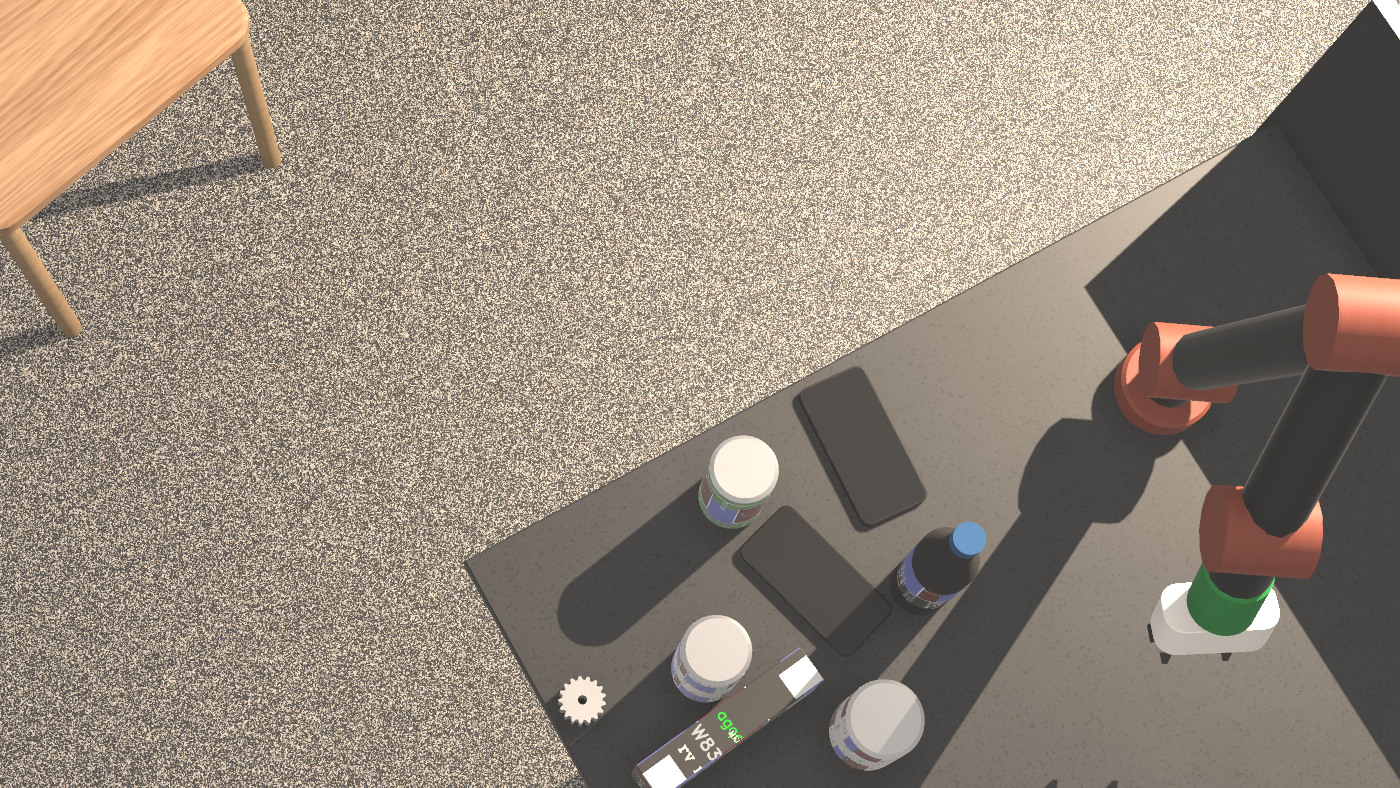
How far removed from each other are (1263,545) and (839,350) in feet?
4.635

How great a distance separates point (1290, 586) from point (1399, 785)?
0.720ft

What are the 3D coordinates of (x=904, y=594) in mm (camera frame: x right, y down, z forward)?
(198, 194, 2032)

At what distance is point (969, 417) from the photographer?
2.135 metres

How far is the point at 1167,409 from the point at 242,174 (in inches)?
60.85

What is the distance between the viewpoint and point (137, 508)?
2.949m

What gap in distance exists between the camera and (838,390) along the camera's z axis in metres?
2.121

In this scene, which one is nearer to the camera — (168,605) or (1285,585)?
(1285,585)

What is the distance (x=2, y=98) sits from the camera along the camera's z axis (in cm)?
261.1

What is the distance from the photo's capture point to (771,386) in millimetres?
3082

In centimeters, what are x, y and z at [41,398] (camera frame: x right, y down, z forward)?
(-93.6, 0.6, 297.9)

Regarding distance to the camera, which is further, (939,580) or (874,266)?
(874,266)

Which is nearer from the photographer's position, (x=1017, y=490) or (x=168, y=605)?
(x=1017, y=490)

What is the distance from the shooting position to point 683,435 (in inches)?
120.08

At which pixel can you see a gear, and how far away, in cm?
(585, 693), 200.2 cm

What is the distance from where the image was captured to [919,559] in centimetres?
194.2

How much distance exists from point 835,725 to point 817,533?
0.197 metres

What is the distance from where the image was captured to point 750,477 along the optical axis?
1971mm

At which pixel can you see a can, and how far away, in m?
(877,725), 1.930 m
